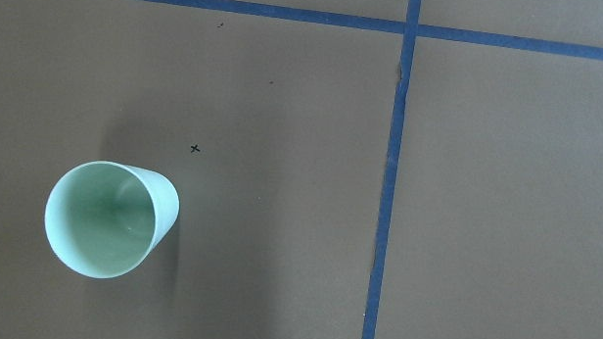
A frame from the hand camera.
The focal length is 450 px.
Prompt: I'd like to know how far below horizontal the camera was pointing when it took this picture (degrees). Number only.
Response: 87

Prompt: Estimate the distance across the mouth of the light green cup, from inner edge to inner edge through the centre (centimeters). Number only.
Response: 7.2

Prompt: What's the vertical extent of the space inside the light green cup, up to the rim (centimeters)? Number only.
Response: 8.0

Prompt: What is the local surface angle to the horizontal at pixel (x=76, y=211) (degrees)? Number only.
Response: 87

